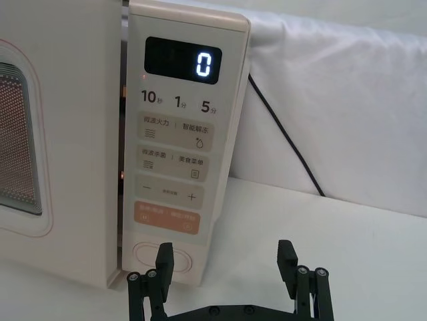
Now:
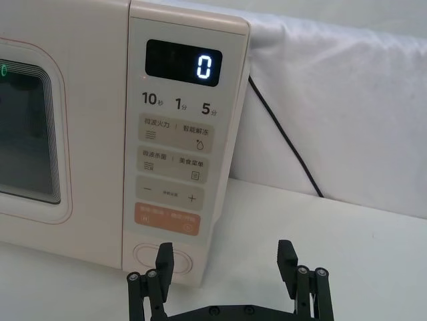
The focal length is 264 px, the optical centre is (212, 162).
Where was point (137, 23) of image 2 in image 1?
[136, 20]
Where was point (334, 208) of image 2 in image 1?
[334, 207]
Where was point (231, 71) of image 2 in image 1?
[230, 68]
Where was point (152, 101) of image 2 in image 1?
[151, 100]
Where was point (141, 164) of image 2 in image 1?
[141, 162]
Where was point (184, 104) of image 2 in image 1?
[183, 102]
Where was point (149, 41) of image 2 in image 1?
[148, 38]
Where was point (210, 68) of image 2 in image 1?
[210, 66]
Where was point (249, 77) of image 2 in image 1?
[249, 75]
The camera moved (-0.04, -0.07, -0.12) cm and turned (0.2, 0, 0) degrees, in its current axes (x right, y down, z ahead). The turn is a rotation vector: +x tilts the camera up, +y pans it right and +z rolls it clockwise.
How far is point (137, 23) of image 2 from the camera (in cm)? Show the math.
In image 1: (136, 20)
Lens distortion: small
Corrected for the turn = (136, 20) rotated by (-0.2, 0, 0) degrees = (136, 21)
Shift in y = 21 - 23 = -2 px, too small to triangulate
Estimated depth: about 17.8 cm
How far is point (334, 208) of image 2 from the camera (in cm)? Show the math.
In image 1: (334, 207)
Lens distortion: small
Corrected for the turn = (334, 207) rotated by (-0.2, 0, 0) degrees = (334, 208)
Shift in x = 334 - 334 = 0 px, too small to triangulate
Estimated depth: about 45.6 cm
